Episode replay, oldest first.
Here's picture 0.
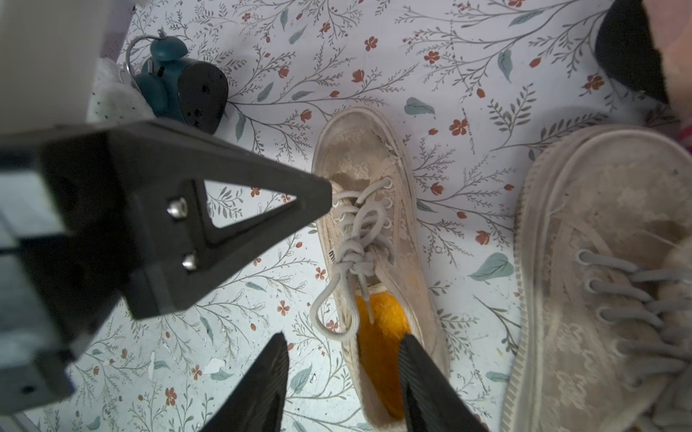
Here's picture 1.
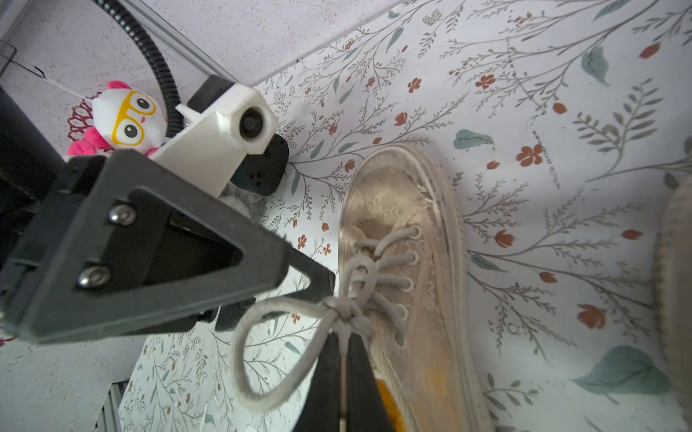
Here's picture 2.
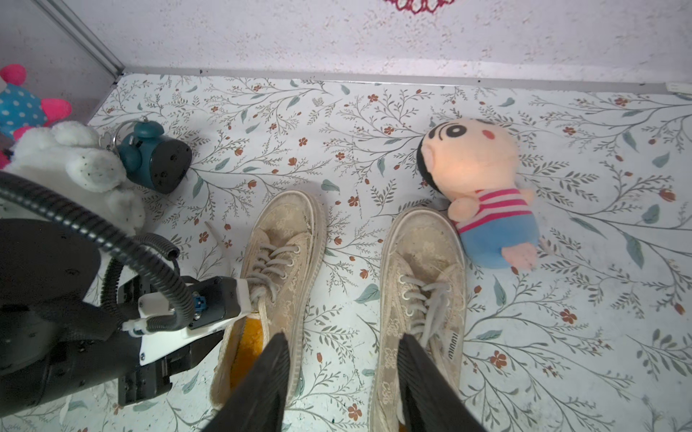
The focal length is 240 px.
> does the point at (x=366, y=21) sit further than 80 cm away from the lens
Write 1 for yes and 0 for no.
0
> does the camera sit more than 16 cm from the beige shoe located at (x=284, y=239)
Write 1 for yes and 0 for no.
1
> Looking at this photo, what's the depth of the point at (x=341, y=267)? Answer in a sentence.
The distance from the camera to the point at (x=341, y=267) is 32.6 cm.
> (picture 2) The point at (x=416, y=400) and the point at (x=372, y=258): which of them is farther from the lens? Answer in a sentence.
Of the point at (x=416, y=400) and the point at (x=372, y=258), the more remote from the camera is the point at (x=372, y=258).
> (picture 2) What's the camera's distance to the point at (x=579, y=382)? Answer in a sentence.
The range from the camera to the point at (x=579, y=382) is 24.6 cm.
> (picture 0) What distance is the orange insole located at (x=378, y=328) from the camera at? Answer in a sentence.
The z-distance from the camera to the orange insole located at (x=378, y=328) is 17.0 cm.
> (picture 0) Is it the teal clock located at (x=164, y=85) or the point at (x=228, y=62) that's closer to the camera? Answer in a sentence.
Of the two, the teal clock located at (x=164, y=85) and the point at (x=228, y=62), the one nearest the camera is the teal clock located at (x=164, y=85).
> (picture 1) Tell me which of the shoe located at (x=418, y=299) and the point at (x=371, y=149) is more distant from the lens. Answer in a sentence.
Given the shoe located at (x=418, y=299) and the point at (x=371, y=149), the farther one from the lens is the point at (x=371, y=149).
